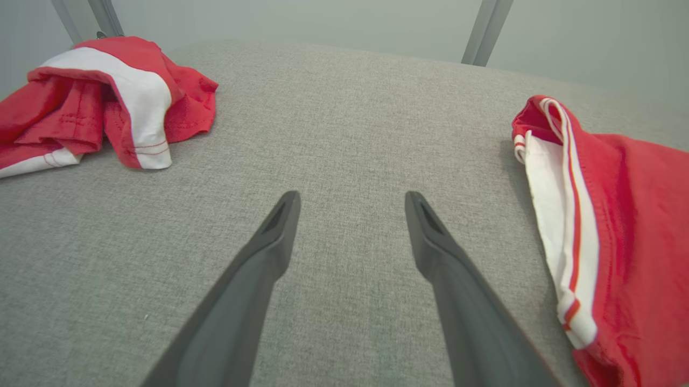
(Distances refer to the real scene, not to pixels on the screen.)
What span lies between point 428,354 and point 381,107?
0.208 m

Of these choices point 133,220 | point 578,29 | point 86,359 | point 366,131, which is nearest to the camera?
point 86,359

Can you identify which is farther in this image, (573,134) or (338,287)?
(573,134)

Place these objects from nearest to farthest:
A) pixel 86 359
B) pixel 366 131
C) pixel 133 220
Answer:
pixel 86 359, pixel 133 220, pixel 366 131

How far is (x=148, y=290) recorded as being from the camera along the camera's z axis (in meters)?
0.138

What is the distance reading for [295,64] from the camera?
1.069ft

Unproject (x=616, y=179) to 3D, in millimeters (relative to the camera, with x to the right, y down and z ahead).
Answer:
(185, -4, 169)

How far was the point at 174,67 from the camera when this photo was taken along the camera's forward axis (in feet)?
0.784

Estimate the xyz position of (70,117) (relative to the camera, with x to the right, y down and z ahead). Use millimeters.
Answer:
(-200, -50, 181)

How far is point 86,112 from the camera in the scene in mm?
183

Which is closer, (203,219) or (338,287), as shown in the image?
(338,287)

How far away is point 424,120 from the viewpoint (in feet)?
0.809

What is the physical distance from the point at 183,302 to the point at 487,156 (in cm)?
23.7

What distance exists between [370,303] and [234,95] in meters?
0.232

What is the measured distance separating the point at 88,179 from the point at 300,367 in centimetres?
19.6

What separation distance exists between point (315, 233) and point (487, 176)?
13.9 centimetres

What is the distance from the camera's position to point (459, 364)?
6.0 centimetres

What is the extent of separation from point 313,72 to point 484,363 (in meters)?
0.316

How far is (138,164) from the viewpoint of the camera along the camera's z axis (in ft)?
0.592

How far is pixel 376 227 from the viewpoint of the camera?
0.549 feet

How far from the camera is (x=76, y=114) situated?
18.1cm

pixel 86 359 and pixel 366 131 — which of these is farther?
pixel 366 131

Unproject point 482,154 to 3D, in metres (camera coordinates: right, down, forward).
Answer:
(0.116, -0.026, 0.218)
